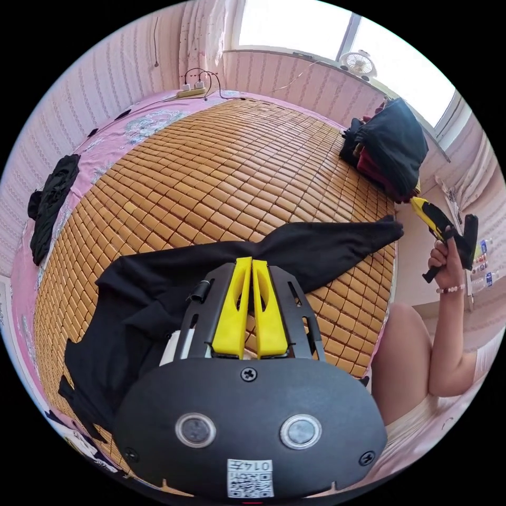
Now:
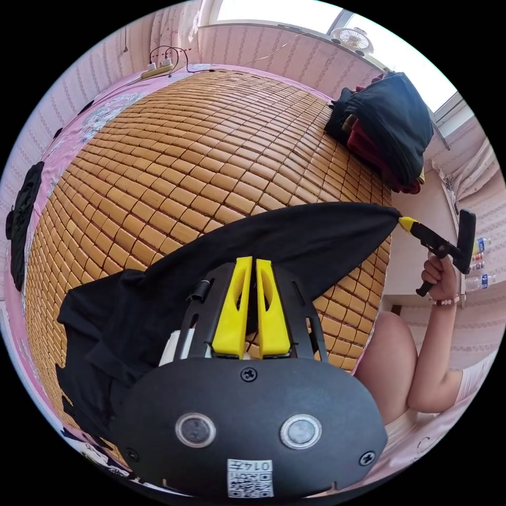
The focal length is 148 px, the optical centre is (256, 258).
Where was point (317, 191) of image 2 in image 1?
[336, 201]
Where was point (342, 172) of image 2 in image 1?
[354, 188]
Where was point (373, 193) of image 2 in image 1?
[379, 204]
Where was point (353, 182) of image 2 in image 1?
[363, 195]
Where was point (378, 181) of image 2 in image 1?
[382, 195]
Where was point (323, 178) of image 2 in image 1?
[340, 192]
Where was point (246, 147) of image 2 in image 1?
[285, 168]
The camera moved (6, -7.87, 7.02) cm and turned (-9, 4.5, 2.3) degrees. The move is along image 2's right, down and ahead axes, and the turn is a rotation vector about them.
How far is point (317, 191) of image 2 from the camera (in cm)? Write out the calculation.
In image 1: (336, 201)
Lens distortion: too large to triangulate
Estimated depth ≈ 24.6 cm
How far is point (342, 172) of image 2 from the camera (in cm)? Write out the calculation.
In image 1: (354, 188)
Lens distortion: too large to triangulate
Estimated depth ≈ 27.3 cm
